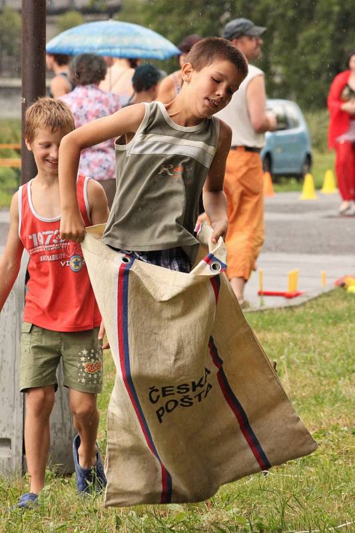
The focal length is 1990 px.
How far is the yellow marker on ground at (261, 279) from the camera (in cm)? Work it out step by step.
Opposite edges: (261, 269), (261, 291)
Real size: about 19.8 cm
Apparent size = 291 - 269 = 22 px
Distance = focal length * real size / apparent size = 1990 * 19.8 / 22 = 1791.0 cm
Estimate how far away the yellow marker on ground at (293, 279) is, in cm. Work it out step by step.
Opposite edges: (293, 270), (292, 292)
Real size: about 20.4 cm
Apparent size = sqrt((293 - 292)^2 + (292 - 270)^2) = 22 px
Distance = focal length * real size / apparent size = 1990 * 20.4 / 22 = 1845.3 cm
